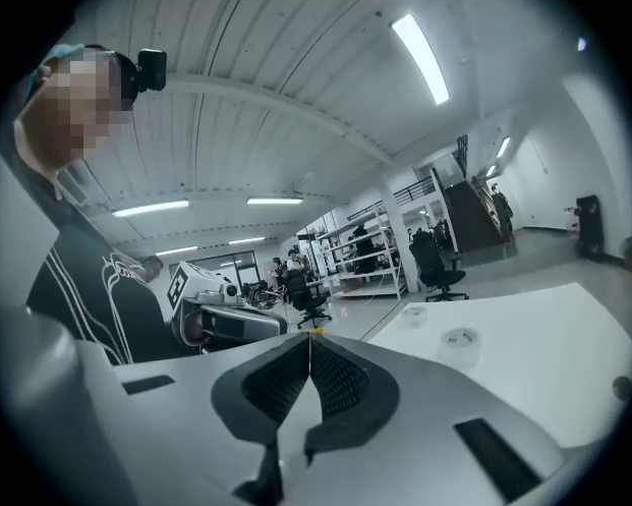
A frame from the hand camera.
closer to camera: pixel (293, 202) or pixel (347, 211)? pixel (293, 202)
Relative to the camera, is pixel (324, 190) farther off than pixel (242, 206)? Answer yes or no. yes
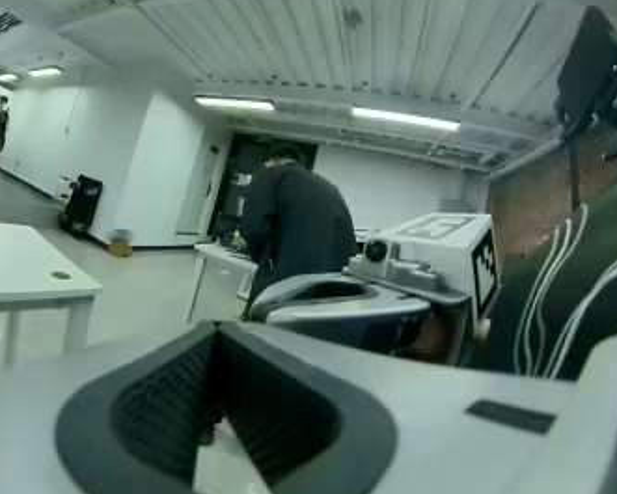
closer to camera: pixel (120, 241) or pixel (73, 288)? pixel (73, 288)
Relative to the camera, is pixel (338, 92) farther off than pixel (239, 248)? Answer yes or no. yes
